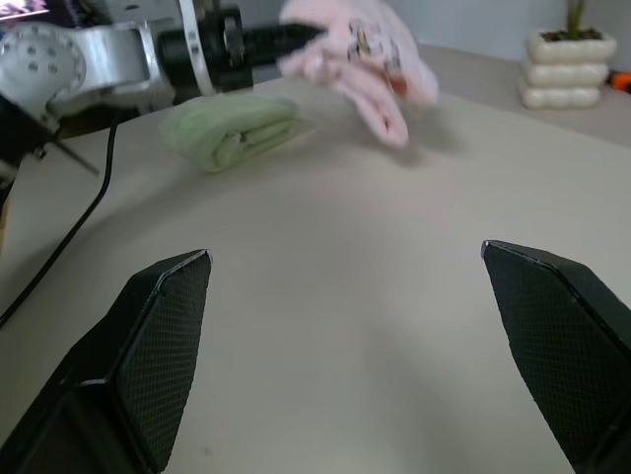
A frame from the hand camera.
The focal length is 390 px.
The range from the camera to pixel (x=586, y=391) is 2.5 in.
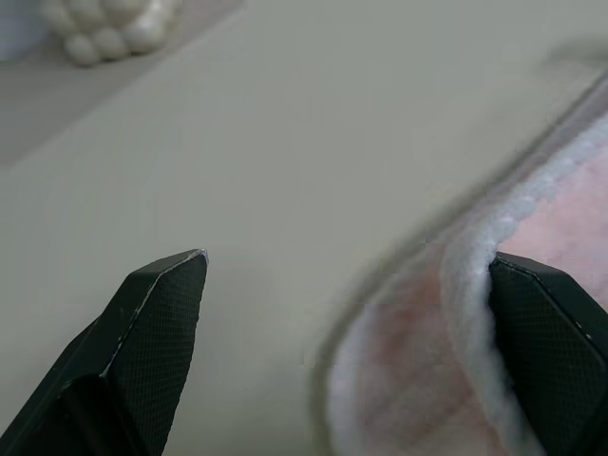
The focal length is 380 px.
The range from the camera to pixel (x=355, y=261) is 5.6 in.
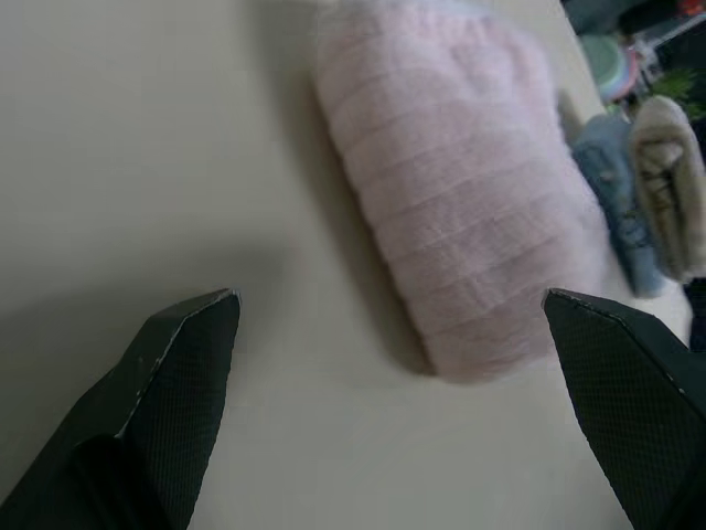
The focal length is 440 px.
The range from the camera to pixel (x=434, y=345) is 5.6 in.
